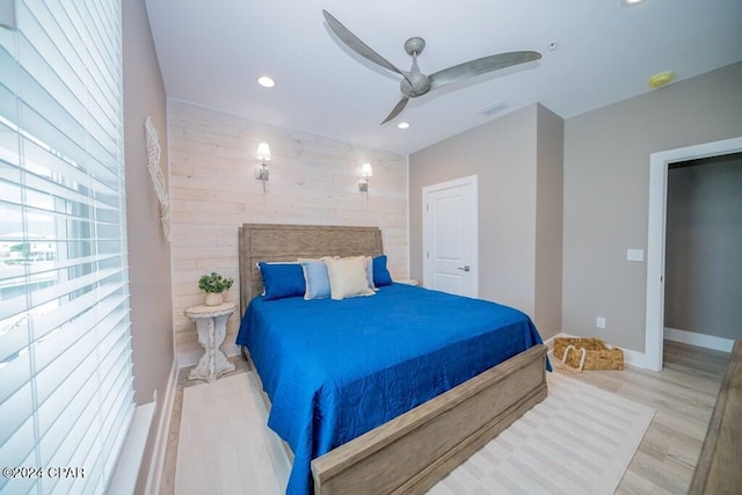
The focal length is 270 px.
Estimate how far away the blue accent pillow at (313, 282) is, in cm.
266.2
